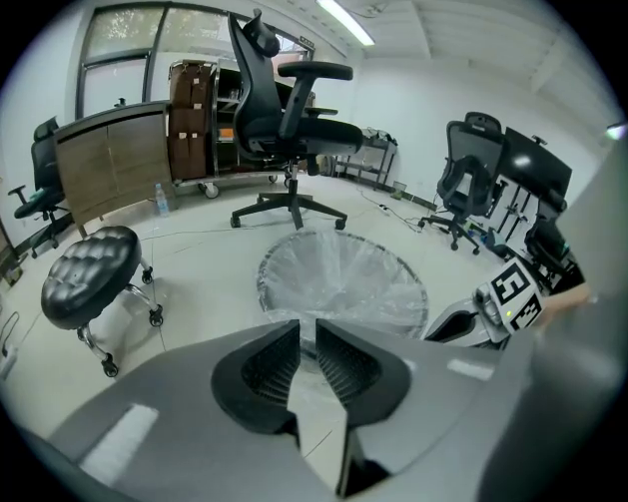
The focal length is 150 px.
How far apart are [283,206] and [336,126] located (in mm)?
488

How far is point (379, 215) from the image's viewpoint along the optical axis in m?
1.337

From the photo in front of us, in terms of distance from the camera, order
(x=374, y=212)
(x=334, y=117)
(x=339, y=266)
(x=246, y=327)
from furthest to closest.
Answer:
1. (x=334, y=117)
2. (x=374, y=212)
3. (x=246, y=327)
4. (x=339, y=266)

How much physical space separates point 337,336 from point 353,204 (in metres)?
1.530

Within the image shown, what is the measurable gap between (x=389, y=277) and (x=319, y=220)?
0.804 m

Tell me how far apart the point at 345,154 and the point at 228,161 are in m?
1.358

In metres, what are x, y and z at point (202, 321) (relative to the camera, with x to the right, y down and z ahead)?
(-0.310, 0.199, 0.339)

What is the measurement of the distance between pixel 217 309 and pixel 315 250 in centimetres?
36.1

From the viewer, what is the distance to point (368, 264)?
0.252m

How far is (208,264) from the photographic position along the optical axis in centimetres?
51.1

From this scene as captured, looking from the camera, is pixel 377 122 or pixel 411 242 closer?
pixel 411 242

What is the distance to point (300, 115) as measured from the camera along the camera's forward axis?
0.393 meters

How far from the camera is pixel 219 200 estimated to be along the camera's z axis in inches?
41.69

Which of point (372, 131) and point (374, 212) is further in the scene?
point (372, 131)

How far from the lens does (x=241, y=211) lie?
70.7 centimetres

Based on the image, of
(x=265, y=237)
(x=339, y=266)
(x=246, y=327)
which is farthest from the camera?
(x=265, y=237)

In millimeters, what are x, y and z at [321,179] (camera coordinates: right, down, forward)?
(141, -1248, 2466)

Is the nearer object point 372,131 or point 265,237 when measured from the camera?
point 265,237

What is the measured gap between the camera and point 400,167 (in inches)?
89.16

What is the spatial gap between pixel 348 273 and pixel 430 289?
24.25 inches

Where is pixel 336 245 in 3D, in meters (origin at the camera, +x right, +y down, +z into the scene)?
(0.040, -0.011, 0.264)

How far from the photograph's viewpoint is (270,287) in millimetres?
171

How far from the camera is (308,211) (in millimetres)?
1075
